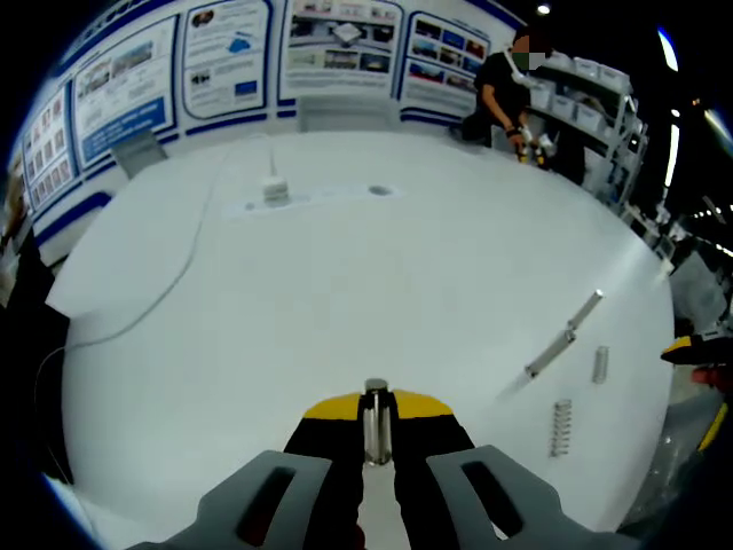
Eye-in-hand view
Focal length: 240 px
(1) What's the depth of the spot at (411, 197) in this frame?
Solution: about 15.4 in
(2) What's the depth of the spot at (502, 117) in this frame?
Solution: about 36.9 in
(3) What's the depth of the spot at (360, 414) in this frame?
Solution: about 3.4 in
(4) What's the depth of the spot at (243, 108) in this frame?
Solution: about 52.0 in
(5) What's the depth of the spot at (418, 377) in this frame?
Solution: about 6.7 in
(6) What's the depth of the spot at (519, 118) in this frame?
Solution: about 39.4 in
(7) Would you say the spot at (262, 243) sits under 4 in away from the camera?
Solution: no
